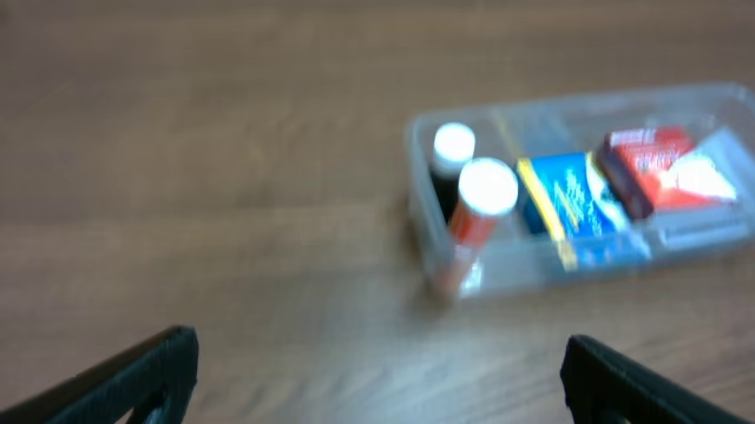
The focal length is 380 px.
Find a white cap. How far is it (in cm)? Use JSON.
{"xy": [454, 136], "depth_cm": 27.2}
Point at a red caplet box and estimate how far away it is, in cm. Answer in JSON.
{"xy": [664, 177], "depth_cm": 31.4}
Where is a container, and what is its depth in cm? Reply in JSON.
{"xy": [555, 125], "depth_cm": 34.6}
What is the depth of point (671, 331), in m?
0.318
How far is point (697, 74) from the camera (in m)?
0.521
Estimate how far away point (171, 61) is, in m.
0.496
